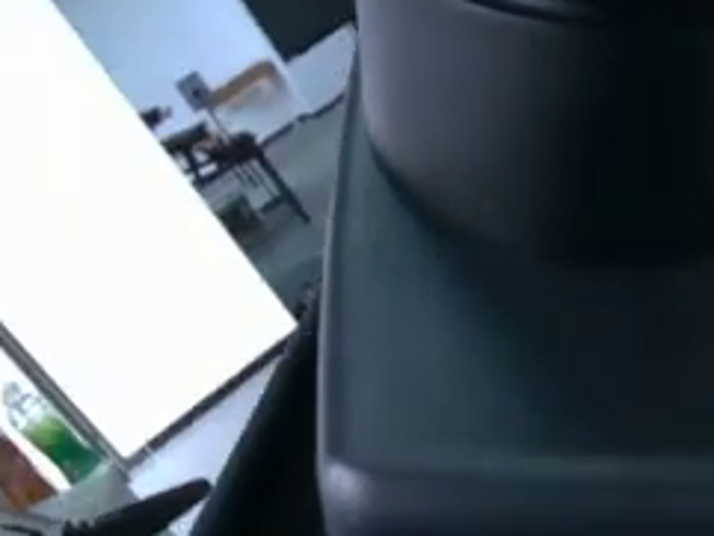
Q1. Say how far the surface at (685, 250) is from the surface at (596, 359). I need it in m. A rough figure will do.
A1. 0.01 m

Q2. So how far away from us is the black bottle near (626, 410) in this picture? I need it in m. A rough figure will do.
A2. 0.06 m

Q3. The surface at (472, 188): more than 0.2 m from the lens or not?
A3. no

Q4. distance the surface at (428, 146) and the black bottle near (626, 410)
I need it in m. A rough figure will do.
A4. 0.02 m

